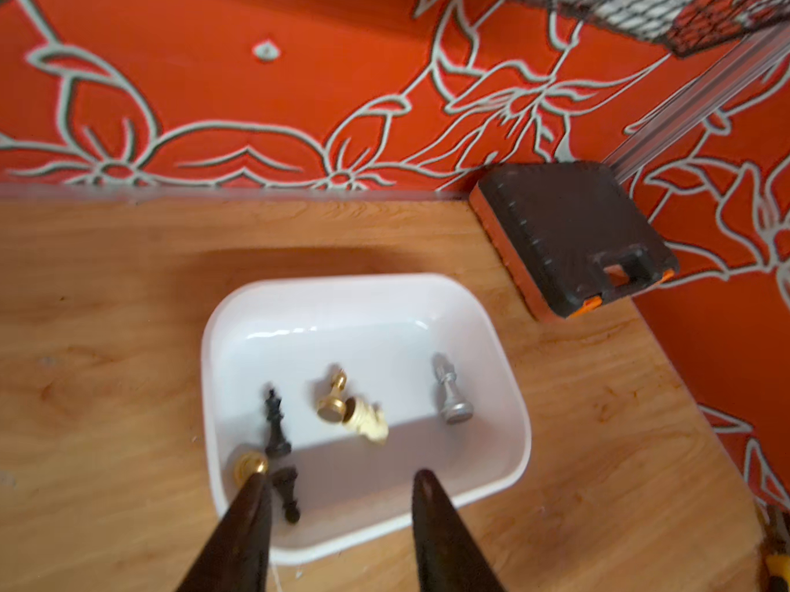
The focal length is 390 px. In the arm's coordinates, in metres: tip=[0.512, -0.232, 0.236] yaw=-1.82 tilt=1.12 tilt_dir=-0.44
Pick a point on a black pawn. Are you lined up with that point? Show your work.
Black pawn: at (285, 476)
Going straight down, the gripper lands at: (227, 537)
Gap right in the picture ≈ 0.035 m
Gap up in the picture ≈ 0.035 m
Picture right, in the arm's axes = (cos(yaw), sin(yaw)) = (cos(-1.82), sin(-1.82)) = (-0.247, -0.969)
Picture up, in the arm's axes = (-sin(yaw), cos(yaw)) = (0.969, -0.247)
Move = gap right × picture right + gap up × picture up = 0.035 × (-0.247, -0.969) + 0.035 × (0.969, -0.247) = (0.025, -0.043) m
New position = tip + move = (0.512, -0.232) + (0.025, -0.043) = (0.537, -0.275) m
Distance to move = √(0.025² + (-0.043)²) = 0.050 m
Lined up (within 0.02 m)? 0.050 ≥ 0.02, so no
